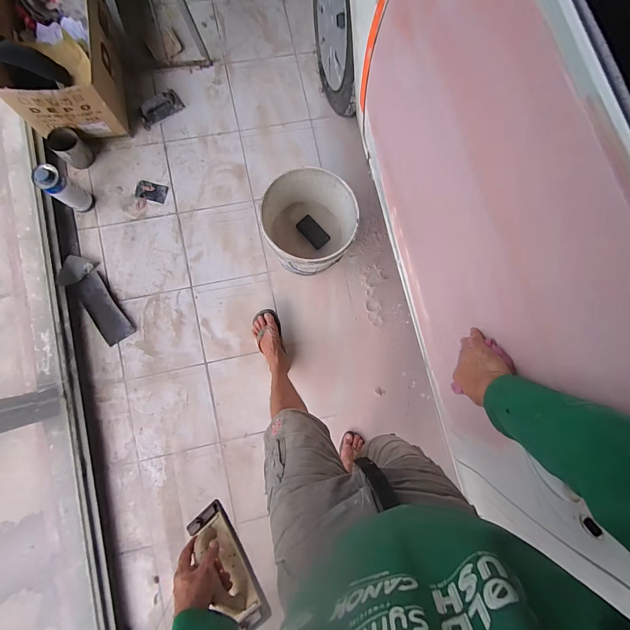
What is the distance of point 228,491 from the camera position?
48.42 inches

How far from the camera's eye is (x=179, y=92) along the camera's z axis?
135.1cm

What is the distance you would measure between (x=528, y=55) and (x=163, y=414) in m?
1.423

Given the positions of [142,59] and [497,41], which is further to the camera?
[142,59]

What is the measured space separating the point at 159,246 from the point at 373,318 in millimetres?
914

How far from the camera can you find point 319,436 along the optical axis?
2.411ft

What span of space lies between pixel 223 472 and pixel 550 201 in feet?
4.226

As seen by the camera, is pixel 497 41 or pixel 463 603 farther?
pixel 497 41

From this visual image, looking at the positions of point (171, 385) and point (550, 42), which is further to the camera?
point (171, 385)

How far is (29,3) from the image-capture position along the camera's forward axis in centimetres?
117.2

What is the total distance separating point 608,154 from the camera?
0.385 m

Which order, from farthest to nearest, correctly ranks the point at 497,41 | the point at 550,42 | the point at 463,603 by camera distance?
the point at 497,41 → the point at 550,42 → the point at 463,603

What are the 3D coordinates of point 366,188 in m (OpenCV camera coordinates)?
(0.216, -0.534, 1.375)

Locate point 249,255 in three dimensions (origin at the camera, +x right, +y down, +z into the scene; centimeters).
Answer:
(-26.8, -24.5, 133.0)

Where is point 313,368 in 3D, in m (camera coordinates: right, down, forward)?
(-0.006, 0.215, 1.295)

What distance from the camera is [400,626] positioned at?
207 mm

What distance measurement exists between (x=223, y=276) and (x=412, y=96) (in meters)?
0.898

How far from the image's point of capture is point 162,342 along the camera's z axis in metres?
1.289

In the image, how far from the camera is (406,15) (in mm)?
643

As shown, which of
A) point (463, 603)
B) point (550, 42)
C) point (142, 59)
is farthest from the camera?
point (142, 59)

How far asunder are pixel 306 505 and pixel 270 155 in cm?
130.5

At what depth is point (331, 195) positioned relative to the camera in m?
1.081

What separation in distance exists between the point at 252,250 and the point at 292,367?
50.2 cm
